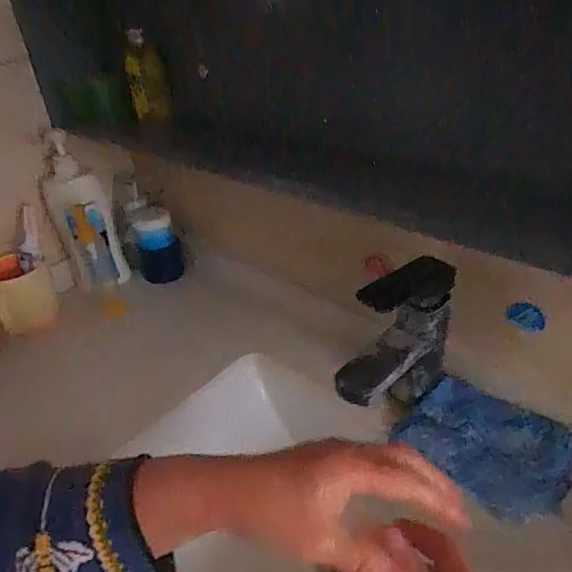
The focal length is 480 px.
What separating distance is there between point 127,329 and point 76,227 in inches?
7.66

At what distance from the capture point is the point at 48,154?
25.69 inches

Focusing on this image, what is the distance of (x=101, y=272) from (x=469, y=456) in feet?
1.86

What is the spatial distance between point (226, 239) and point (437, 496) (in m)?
0.54

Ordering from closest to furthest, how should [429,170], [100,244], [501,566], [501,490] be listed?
[429,170], [501,566], [501,490], [100,244]

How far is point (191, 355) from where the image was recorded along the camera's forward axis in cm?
85.9

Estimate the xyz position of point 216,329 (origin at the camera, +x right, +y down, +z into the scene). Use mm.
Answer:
(-123, 76, 849)

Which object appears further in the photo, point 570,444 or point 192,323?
point 192,323

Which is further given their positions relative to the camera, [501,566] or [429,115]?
[501,566]

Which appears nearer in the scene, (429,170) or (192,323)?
(429,170)

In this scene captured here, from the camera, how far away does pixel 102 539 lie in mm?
276

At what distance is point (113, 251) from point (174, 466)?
0.49 metres

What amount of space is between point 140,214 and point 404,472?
576 mm

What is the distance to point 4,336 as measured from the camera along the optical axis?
683 mm

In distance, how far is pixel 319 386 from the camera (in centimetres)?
67.5

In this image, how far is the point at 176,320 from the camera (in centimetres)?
84.0

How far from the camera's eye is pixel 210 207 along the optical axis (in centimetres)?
69.4

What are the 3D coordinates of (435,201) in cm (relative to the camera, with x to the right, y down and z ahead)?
(10.1, -5.7, 32.5)

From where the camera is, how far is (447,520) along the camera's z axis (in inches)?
10.99

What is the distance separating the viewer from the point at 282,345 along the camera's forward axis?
839mm

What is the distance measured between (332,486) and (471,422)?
292 millimetres

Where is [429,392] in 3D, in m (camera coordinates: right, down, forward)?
(0.163, 0.121, 0.547)

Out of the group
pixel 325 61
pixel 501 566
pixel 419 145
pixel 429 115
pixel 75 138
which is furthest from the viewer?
pixel 75 138
